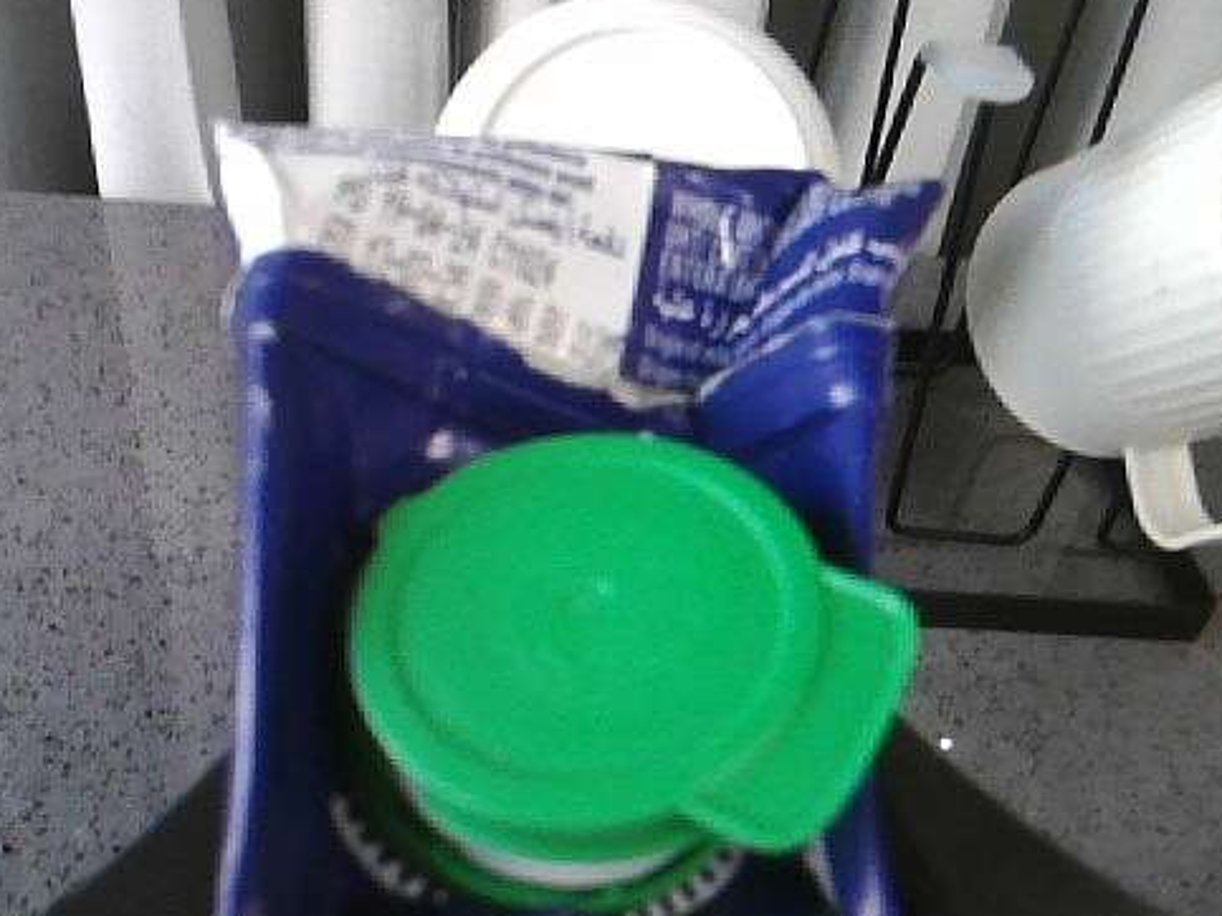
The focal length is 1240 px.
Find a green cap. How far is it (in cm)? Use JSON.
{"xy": [605, 633], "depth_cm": 7.6}
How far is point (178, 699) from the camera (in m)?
0.32
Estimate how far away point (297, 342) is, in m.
0.08
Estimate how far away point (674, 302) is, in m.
0.09
